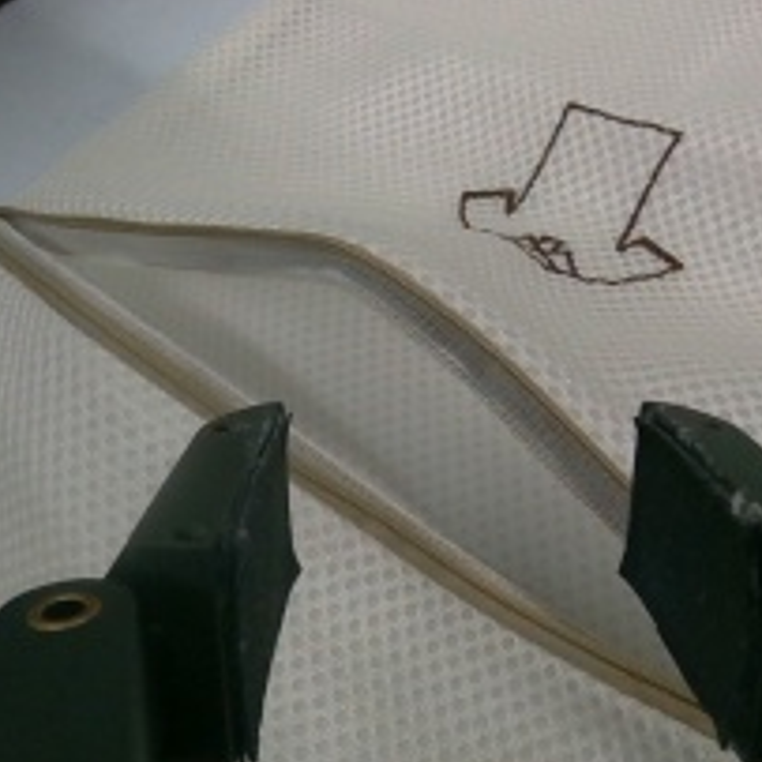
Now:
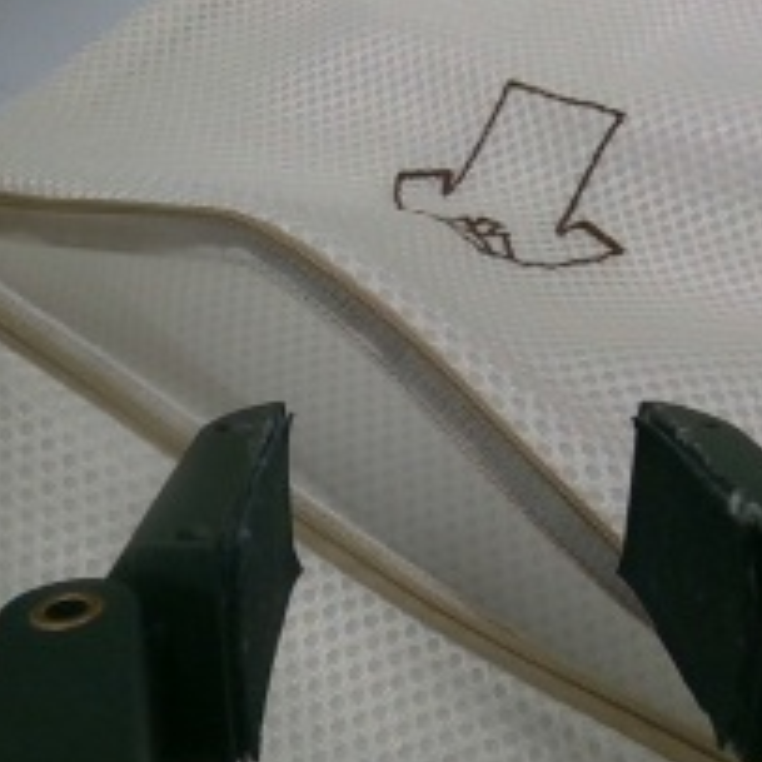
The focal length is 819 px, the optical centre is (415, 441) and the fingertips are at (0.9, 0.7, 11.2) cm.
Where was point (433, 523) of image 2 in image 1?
[504, 528]
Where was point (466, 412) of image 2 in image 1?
[546, 423]
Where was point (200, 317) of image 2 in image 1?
[295, 333]
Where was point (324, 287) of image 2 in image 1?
[412, 305]
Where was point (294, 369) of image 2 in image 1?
[380, 379]
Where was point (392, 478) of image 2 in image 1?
[465, 485]
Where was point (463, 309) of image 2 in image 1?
[537, 325]
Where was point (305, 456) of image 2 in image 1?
[383, 464]
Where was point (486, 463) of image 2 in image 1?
[564, 471]
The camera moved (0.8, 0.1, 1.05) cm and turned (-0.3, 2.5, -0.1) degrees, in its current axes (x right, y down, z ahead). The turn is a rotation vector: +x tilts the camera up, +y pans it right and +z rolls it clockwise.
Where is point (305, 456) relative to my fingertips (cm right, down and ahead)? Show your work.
Match in image 1: (383, 464)
Lens distortion: small
Corrected for the turn = (383, 464) rotated by (0.3, -2.5, 0.1) degrees = (347, 460)
Shift in x = 347 - 305 = 42 px
Pixels from centre = 347 - 415 = -68 px
Depth = (focal length * move right - pixels from centre * move ahead) / shift = (819 * 0.8 - (-68) * 1.05) / 42 = (655.2 - (-71.4)) / 42 = 726.6 / 42 = 17.3 cm
Right of the camera = (x - centre x) * depth / focal length = (305 - 415) * 17.3 / 819 = -2.3 cm
Down from the camera = (y - centre y) * depth / focal length = (456 - 441) * 17.3 / 819 = 0.3 cm
Offset = (right, down, depth) - fingertips = (-2.3, 0.3, 17.3) - (0.9, 0.7, 11.2) = (-3.2, -0.4, 6.1) cm
Between the fingers? no
